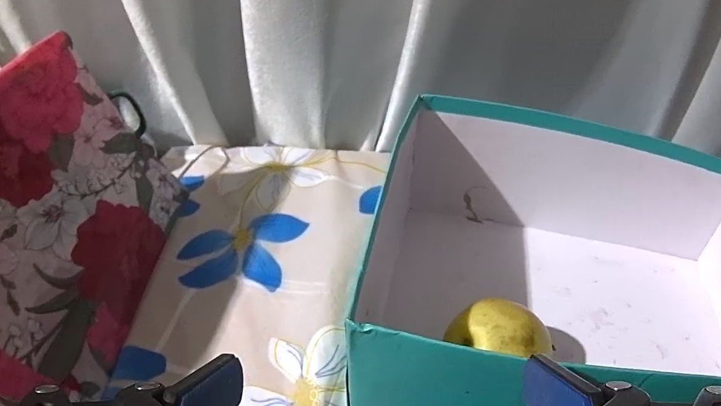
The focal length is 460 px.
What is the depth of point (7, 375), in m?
0.20
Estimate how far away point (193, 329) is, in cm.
29.7
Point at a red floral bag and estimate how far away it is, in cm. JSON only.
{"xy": [32, 214], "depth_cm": 23.7}
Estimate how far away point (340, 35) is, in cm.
36.1
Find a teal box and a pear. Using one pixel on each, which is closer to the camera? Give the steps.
Teal box: pixel (664, 272), depth ≈ 34.7 cm
Pear: pixel (497, 325), depth ≈ 23.8 cm
Compare the depths: 23.8 < 34.7
Answer: pear
